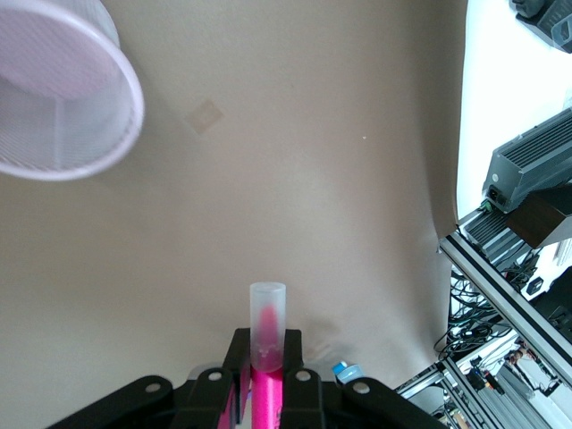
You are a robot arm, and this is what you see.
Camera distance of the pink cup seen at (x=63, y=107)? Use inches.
I'd estimate 9.4 in.
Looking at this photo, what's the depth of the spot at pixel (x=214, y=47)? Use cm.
It's roughly 27.2 cm from the lens.
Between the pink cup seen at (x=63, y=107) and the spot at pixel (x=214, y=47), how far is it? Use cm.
That's roughly 11.9 cm.
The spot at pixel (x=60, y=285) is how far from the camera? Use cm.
I'd estimate 37.0 cm.
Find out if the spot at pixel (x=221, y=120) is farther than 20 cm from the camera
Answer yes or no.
yes
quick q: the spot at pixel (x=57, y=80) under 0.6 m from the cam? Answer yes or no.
yes
